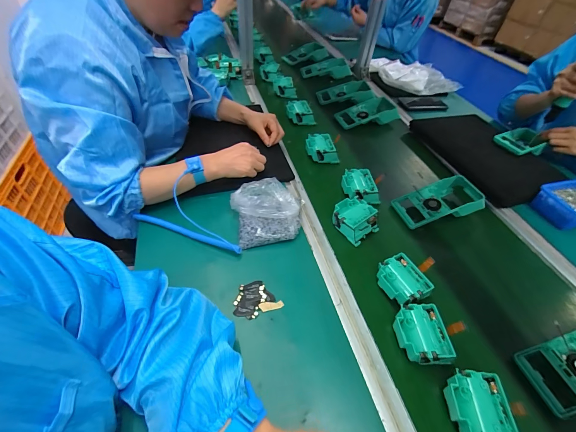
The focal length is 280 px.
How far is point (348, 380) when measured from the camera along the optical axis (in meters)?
0.37

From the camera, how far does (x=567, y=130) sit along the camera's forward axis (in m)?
0.76

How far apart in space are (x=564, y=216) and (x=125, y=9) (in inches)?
37.32

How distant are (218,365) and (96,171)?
0.36 m

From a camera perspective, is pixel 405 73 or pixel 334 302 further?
pixel 405 73

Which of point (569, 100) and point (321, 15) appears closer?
point (569, 100)

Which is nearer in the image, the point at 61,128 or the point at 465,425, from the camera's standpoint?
the point at 465,425

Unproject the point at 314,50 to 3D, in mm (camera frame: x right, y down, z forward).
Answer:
(113, -716, 1217)

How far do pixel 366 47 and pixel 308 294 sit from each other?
3.377 ft

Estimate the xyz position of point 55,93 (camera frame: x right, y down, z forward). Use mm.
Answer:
(-346, -182, 417)

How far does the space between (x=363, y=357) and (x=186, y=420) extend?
0.781 ft

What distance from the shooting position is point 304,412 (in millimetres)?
345

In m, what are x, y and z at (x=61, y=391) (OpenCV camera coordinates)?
(-0.180, 0.140, 0.224)

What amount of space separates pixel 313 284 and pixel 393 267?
13.5 centimetres

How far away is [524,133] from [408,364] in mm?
833

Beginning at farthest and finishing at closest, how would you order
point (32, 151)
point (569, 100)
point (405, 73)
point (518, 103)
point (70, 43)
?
point (32, 151) > point (405, 73) > point (518, 103) > point (569, 100) > point (70, 43)

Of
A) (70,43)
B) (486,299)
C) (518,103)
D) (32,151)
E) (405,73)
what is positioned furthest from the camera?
(32,151)

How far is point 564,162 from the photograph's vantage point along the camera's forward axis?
2.718ft

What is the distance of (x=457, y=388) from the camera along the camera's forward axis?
13.96 inches

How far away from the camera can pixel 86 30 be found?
0.40 meters

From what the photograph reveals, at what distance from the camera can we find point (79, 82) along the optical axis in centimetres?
41.0

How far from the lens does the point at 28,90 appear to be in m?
0.41

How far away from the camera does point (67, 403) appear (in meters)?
0.23
